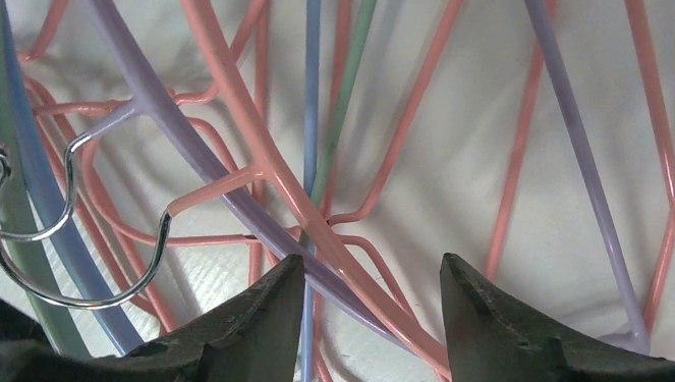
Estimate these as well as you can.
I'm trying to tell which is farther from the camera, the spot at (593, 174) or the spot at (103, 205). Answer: the spot at (103, 205)
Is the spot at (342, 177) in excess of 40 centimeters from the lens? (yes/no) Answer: no
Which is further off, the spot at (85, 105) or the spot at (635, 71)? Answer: the spot at (85, 105)
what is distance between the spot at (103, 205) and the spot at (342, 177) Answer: 10.4 centimeters
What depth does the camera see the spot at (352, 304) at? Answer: 16.9 centimeters
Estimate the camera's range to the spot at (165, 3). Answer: 16.4 centimeters
